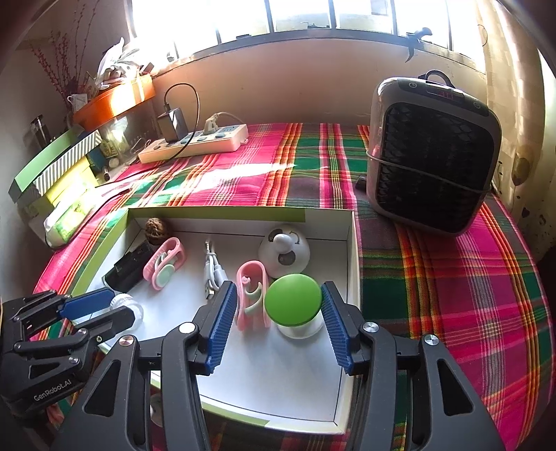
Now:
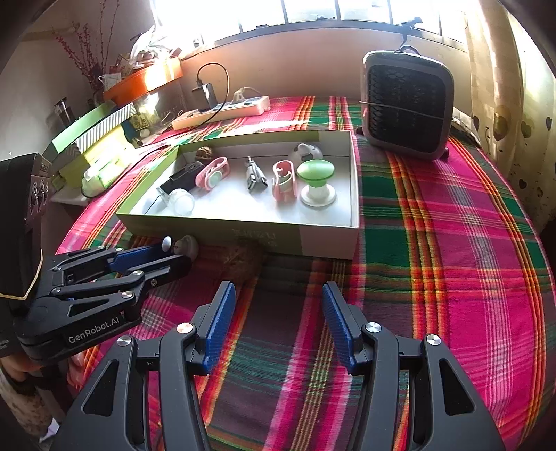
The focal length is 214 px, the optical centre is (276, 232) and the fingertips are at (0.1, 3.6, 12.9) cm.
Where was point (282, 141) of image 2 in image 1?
[253, 218]
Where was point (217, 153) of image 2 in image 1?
[171, 228]
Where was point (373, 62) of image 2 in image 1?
[394, 98]
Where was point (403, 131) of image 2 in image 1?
[424, 202]
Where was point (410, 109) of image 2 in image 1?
[439, 176]
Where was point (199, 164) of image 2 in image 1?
[148, 247]
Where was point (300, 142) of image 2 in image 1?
[277, 226]
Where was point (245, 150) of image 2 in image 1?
[205, 225]
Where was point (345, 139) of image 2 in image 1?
[343, 222]
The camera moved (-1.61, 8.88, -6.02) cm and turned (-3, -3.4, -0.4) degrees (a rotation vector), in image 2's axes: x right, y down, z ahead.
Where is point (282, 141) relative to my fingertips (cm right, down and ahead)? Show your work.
Same point in image 1: (253, 218)
Lens distortion: too large to triangulate
Depth by eye ≈ 23.9 cm
Right of the camera ≈ 0.8 cm
Down from the camera ≈ -11.0 cm
Offset = (right, down, depth) - fingertips = (0.8, -11.0, 23.9) - (0.1, 3.6, 12.9) = (0.7, -14.6, 11.0) cm
Would the fingertips close on that exact spot? no
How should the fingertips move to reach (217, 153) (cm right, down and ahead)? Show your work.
Same point in image 1: (171, 228)
Lens distortion: too large to triangulate
Depth by eye ≈ 27.2 cm
Right of the camera ≈ -8.0 cm
Down from the camera ≈ -10.9 cm
Offset = (right, down, depth) - fingertips = (-8.0, -10.9, 27.2) - (0.1, 3.6, 12.9) = (-8.1, -14.5, 14.3) cm
Would the fingertips close on that exact spot? no
